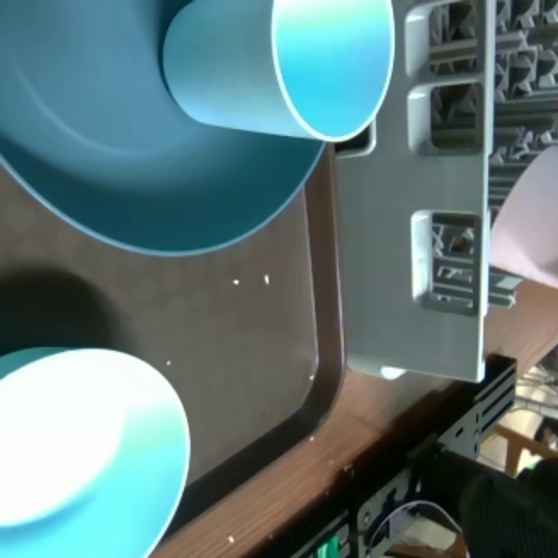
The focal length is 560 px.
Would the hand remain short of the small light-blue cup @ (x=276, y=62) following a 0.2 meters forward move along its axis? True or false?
False.
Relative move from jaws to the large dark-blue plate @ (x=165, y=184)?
0.021 meters to the left, then 0.007 meters up, then 0.200 meters forward.
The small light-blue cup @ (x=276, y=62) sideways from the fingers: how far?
0.024 meters to the right.
